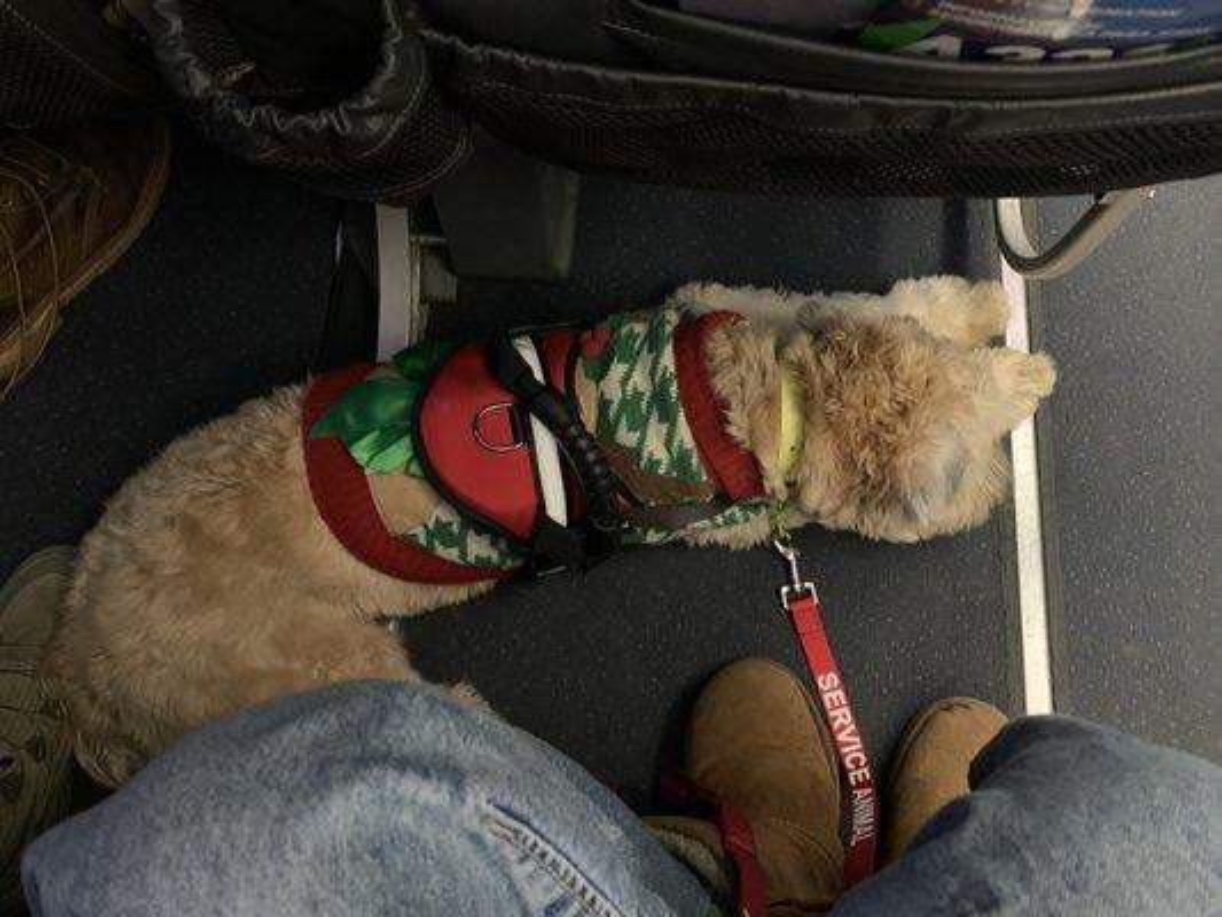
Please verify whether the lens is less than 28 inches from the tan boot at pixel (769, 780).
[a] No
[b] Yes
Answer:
[a]
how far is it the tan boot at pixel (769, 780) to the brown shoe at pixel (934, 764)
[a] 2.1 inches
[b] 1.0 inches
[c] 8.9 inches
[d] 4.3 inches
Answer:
[d]
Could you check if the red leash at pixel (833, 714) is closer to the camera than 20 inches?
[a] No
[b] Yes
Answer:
[a]
